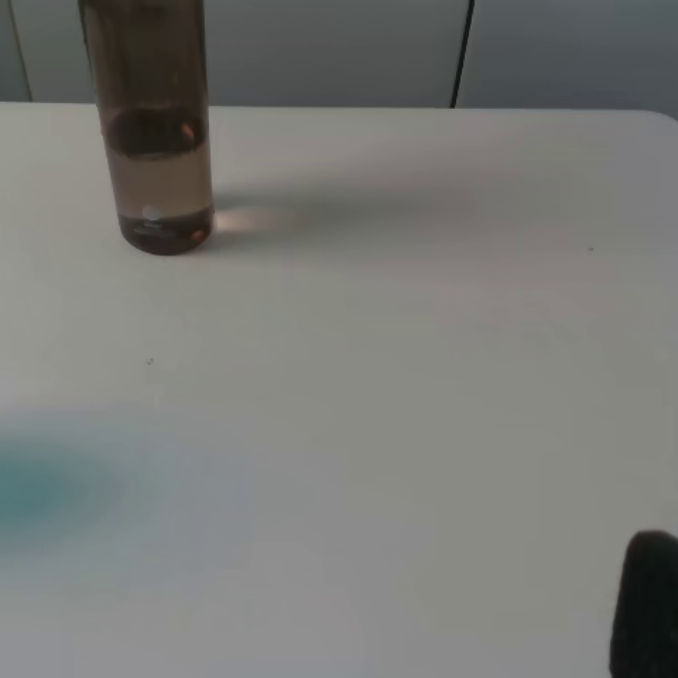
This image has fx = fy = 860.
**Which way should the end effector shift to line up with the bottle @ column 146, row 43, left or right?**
left

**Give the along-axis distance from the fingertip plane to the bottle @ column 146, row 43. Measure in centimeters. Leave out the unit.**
36.8

